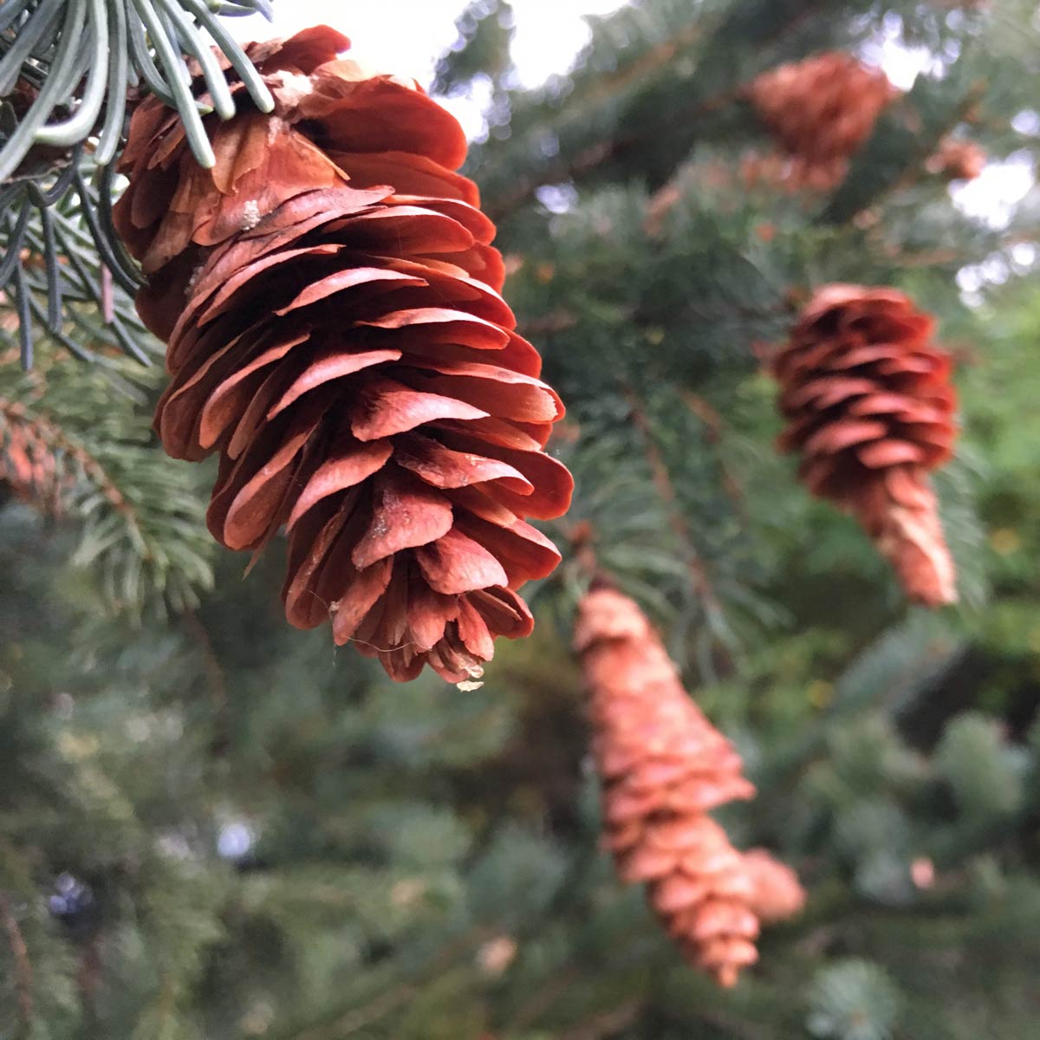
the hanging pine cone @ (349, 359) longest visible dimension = 0.075 meters.
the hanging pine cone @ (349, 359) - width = 0.041 meters.
